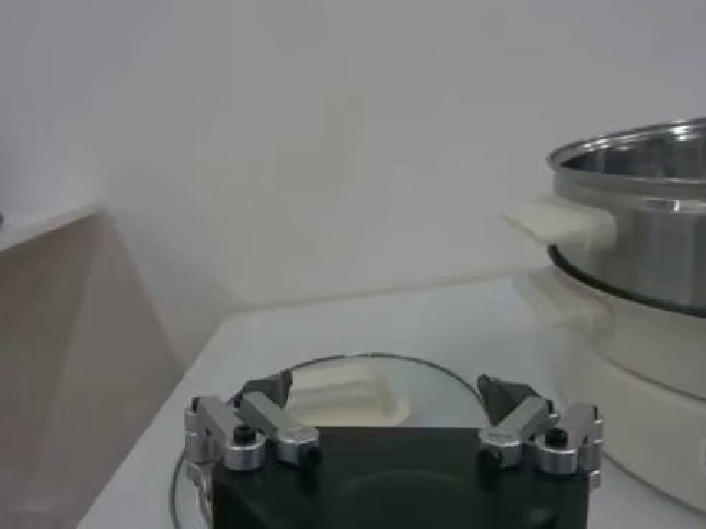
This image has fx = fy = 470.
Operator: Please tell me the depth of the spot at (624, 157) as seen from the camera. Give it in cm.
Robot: 41.2cm
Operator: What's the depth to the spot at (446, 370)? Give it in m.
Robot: 0.495m
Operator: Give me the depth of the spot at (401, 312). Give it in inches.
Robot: 25.4in
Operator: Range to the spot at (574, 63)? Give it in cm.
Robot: 61.5cm
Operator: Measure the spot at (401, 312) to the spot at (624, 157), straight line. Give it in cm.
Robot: 33.4cm
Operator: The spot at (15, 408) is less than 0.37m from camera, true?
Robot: no
